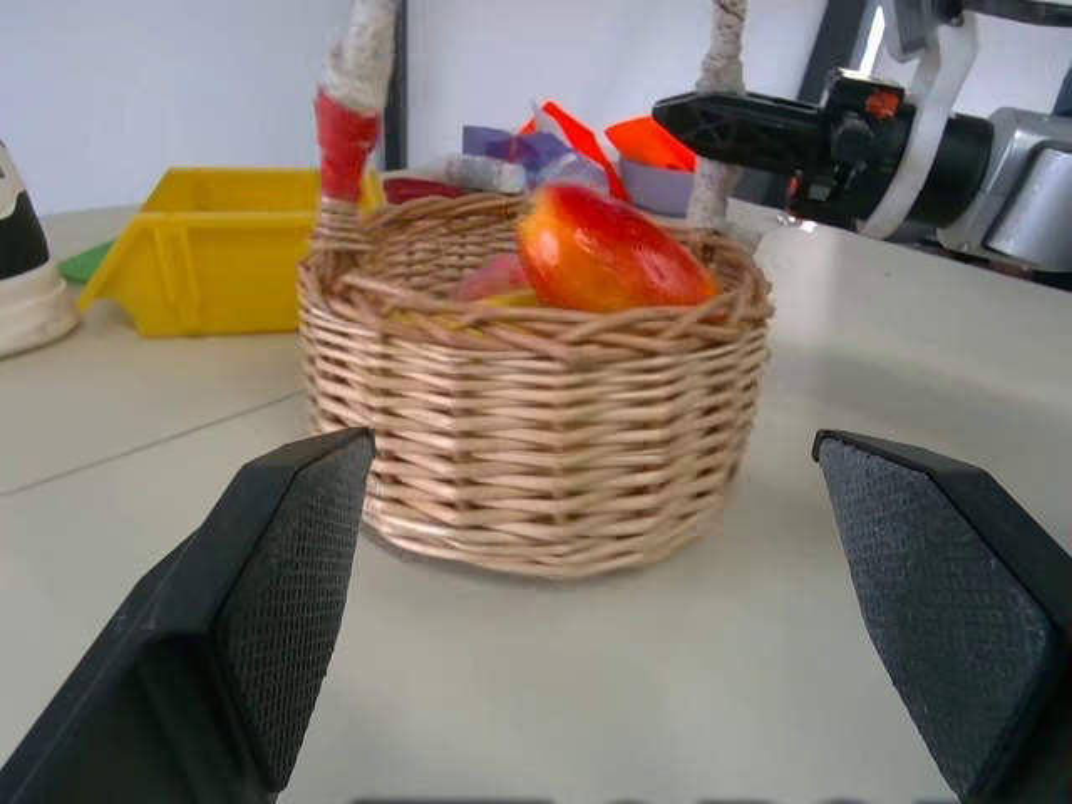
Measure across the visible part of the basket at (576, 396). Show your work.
Actual size ≈ 17.3 cm
Endpoints: (305, 349), (749, 427)
Size in the image = √((749 − 305)² + (427 − 349)²) = 451 px
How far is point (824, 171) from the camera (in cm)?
28.2
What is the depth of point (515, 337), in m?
0.201
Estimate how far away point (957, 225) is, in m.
0.288
